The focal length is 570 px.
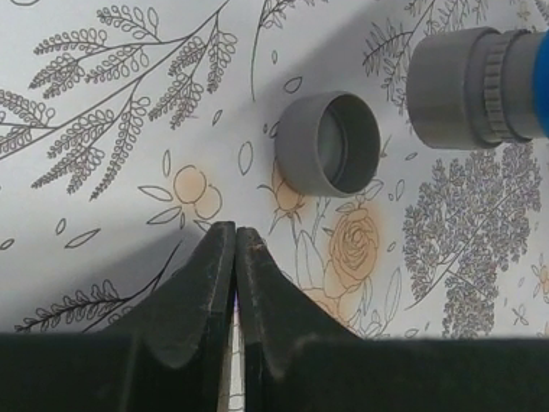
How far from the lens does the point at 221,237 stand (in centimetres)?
13.1

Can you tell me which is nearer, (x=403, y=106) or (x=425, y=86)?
(x=425, y=86)

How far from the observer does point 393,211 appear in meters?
0.219

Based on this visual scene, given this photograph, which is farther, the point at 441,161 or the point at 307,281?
the point at 441,161

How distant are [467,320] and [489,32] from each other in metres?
0.164

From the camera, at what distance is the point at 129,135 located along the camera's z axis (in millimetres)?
140

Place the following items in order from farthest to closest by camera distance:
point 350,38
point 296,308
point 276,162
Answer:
point 350,38, point 276,162, point 296,308

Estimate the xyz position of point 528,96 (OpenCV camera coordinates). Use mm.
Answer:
(52, -23, 119)

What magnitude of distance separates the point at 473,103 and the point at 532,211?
0.202 metres

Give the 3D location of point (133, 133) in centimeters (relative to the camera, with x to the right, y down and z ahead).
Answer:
(-3.6, -1.8, 14.1)

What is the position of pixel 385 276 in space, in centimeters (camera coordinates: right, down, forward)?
(4.1, 2.6, 21.6)

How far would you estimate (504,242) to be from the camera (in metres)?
0.284

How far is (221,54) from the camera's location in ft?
0.521

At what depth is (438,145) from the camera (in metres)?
0.143

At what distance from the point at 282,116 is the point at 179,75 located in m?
0.039

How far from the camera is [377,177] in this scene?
0.693 feet

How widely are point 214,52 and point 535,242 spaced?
22.5 centimetres

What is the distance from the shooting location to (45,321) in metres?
0.127

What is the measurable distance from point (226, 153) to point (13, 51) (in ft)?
0.208

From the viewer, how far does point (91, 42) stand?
131 millimetres

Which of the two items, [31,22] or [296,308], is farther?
[31,22]

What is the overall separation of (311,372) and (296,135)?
5.48 inches

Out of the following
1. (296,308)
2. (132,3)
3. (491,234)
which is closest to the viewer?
(296,308)
